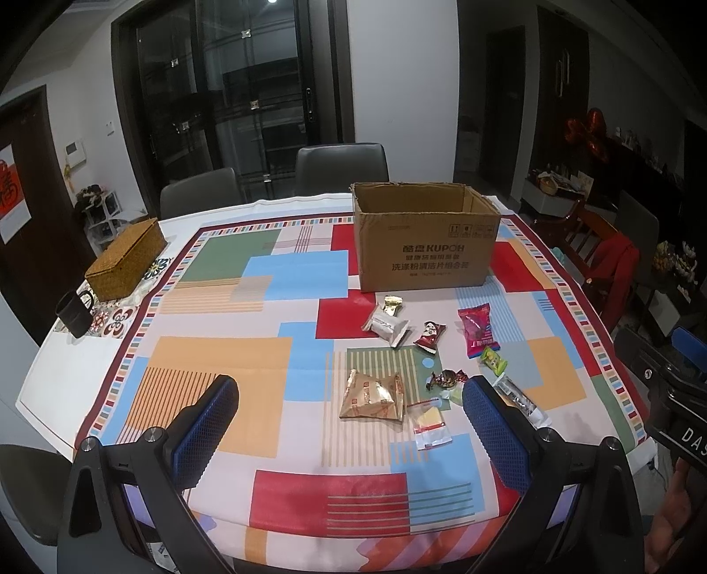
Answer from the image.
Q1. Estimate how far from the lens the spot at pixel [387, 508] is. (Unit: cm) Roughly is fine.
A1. 23

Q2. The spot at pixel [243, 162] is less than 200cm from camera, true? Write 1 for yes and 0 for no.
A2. 1

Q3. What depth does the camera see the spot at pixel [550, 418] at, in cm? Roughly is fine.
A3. 28

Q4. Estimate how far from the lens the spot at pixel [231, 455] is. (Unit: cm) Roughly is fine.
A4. 28

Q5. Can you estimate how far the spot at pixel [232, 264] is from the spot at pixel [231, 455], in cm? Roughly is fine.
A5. 43

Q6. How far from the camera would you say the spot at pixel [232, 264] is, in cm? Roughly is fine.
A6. 58

